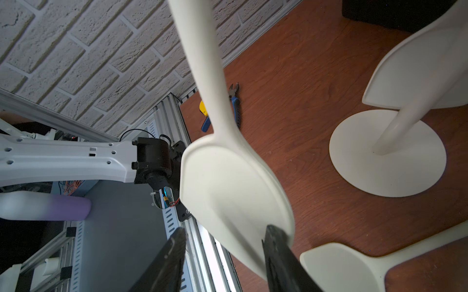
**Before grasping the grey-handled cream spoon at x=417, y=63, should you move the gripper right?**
Yes.

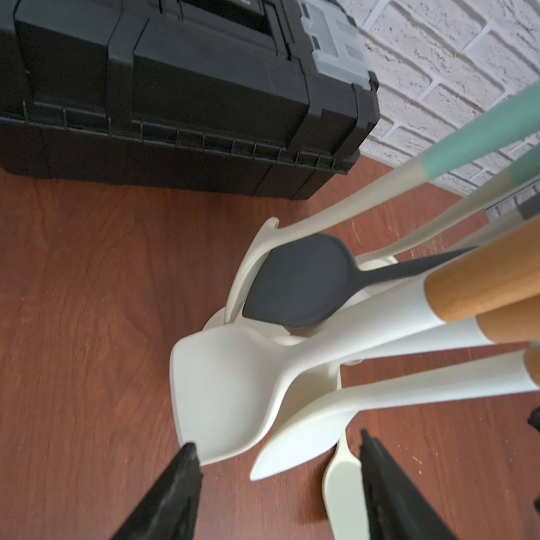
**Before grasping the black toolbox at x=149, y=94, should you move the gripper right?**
No.

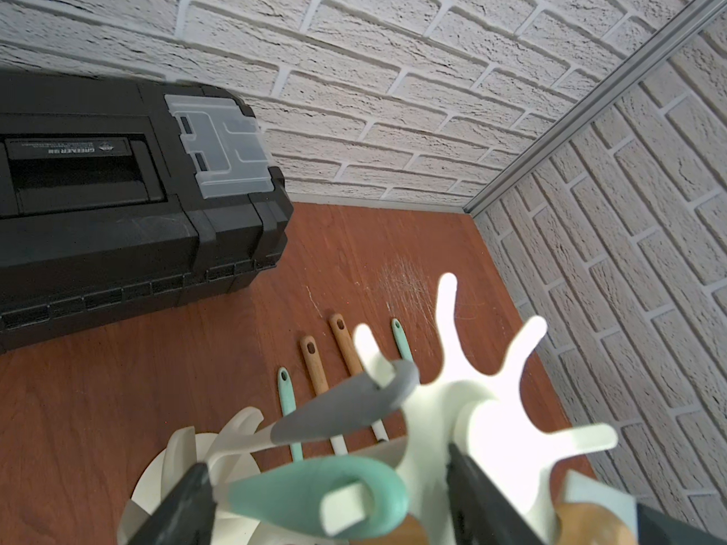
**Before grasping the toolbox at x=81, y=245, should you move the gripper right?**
No.

